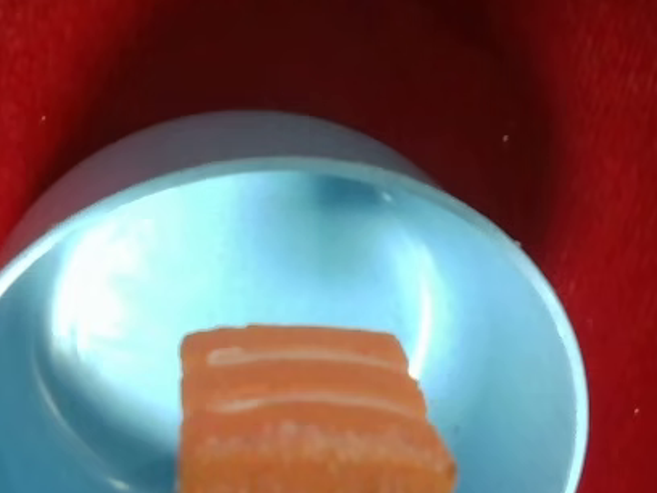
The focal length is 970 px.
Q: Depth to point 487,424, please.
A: Approx. 20.4 cm
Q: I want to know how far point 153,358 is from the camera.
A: Approx. 21.3 cm
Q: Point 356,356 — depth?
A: Approx. 10.9 cm
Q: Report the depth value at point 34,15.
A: Approx. 18.4 cm
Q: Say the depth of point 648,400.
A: Approx. 24.9 cm
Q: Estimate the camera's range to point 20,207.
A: Approx. 19.6 cm
